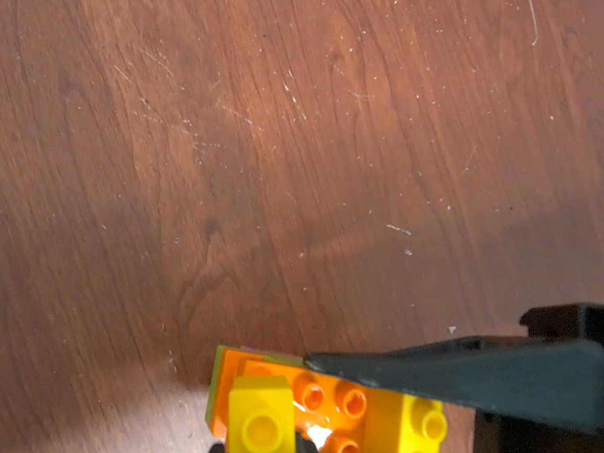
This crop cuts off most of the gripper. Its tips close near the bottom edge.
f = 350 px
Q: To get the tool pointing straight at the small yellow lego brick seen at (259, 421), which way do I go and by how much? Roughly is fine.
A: Just 0 centimetres left and 2 centimetres up.
